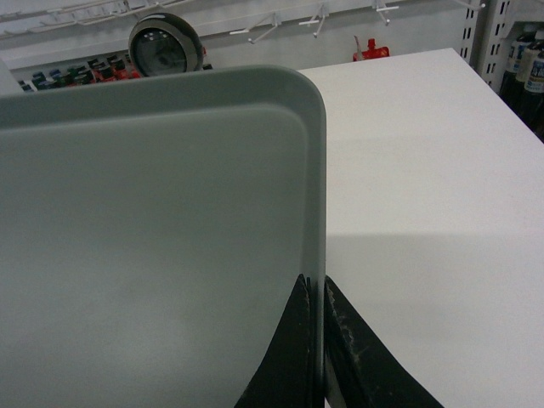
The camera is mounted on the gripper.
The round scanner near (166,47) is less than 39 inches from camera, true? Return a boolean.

True

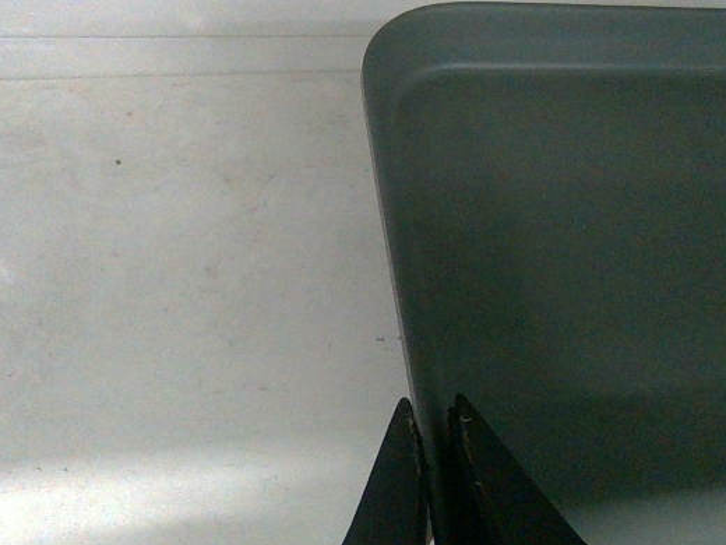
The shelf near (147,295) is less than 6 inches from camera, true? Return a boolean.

False

